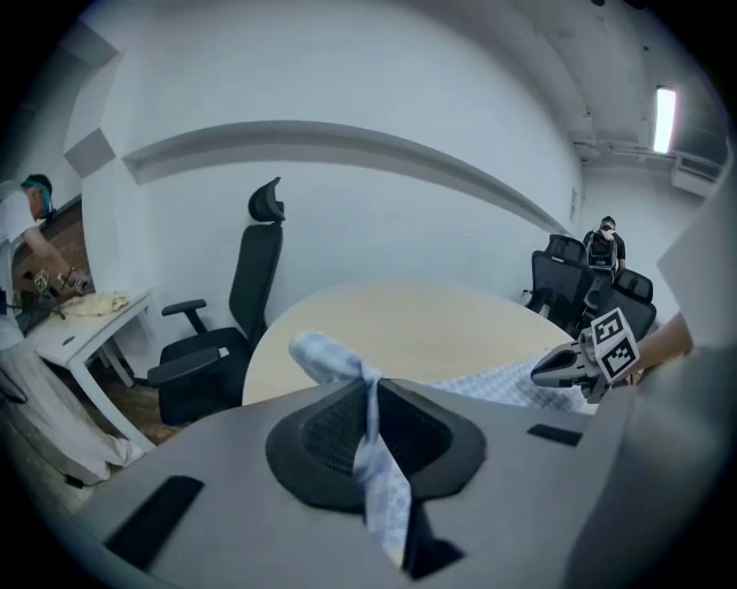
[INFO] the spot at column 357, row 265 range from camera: 1075 mm.
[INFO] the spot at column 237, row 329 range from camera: 867 mm.
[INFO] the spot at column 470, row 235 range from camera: 1311 mm.
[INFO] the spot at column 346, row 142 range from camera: 783 mm.
